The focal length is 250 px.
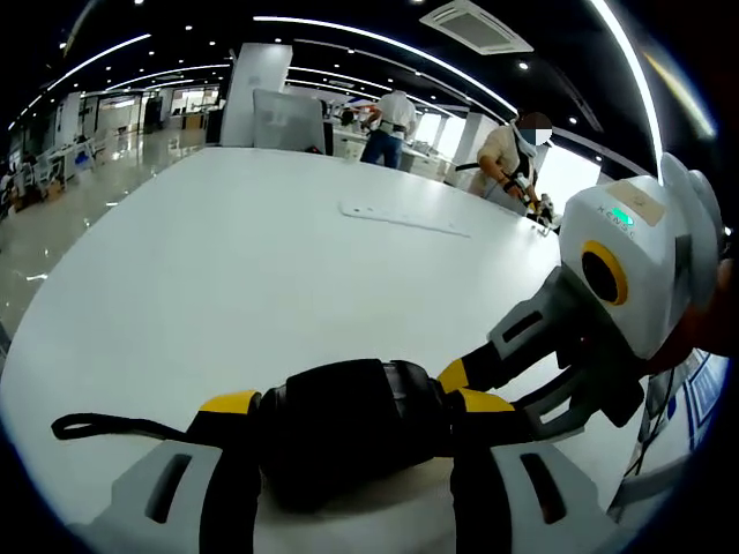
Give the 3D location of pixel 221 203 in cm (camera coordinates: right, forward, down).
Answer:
(-24.1, 34.9, -13.0)

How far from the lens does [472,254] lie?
0.45 m

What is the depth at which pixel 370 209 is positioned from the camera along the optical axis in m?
0.48

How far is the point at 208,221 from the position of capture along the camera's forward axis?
0.975ft

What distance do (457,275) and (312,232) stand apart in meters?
0.23

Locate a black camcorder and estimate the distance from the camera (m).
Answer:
(348,433), 0.068 m

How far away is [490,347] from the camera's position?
0.13 meters

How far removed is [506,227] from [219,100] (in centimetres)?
564.8

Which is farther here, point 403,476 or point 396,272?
point 396,272

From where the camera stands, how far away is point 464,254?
1.424 ft

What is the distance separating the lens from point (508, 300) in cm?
34.2

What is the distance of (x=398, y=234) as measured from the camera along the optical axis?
416 millimetres

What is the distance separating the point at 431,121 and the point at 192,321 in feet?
22.95

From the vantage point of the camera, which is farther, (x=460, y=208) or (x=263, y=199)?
(x=460, y=208)

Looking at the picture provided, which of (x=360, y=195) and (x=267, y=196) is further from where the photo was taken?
(x=360, y=195)

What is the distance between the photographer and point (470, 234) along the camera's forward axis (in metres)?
0.55

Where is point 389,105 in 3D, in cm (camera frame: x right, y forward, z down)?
(28.8, 219.3, -193.6)

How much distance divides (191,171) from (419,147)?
17.092 ft
